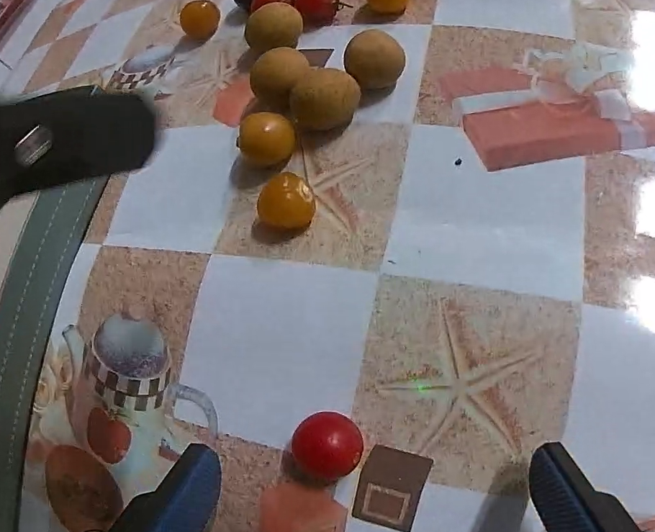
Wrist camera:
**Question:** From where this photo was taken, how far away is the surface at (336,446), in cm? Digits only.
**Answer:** 11.7

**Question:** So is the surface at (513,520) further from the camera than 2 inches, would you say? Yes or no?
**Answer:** Yes.

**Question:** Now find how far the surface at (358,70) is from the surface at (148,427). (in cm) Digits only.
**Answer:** 15.9

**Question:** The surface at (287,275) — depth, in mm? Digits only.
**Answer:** 156

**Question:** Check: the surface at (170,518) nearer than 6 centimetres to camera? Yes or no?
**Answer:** No.

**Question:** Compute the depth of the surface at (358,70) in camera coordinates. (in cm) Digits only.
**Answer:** 16.3

